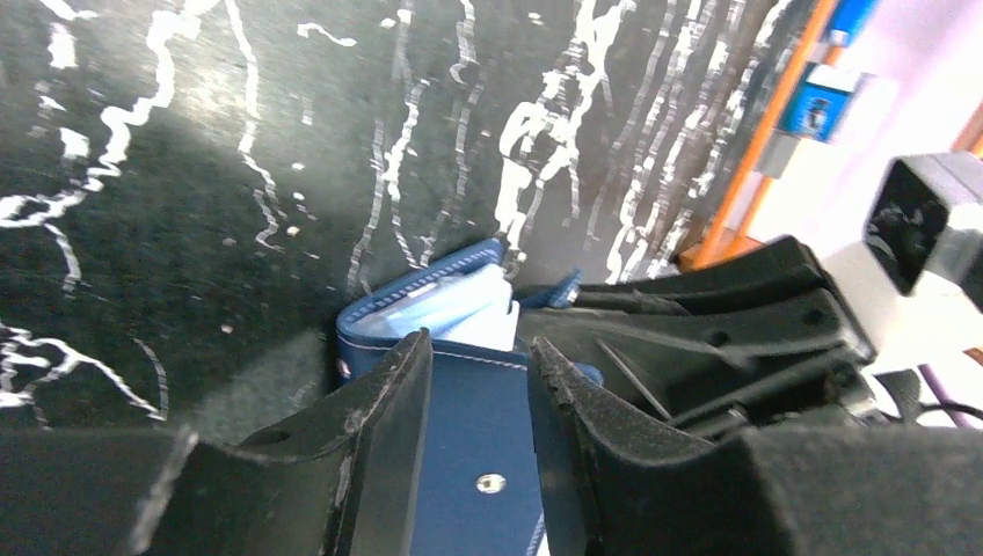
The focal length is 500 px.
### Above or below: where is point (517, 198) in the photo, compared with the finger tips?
Above.

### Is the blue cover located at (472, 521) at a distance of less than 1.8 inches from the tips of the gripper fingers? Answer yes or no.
No.

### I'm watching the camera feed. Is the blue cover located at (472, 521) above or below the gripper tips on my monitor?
Below.

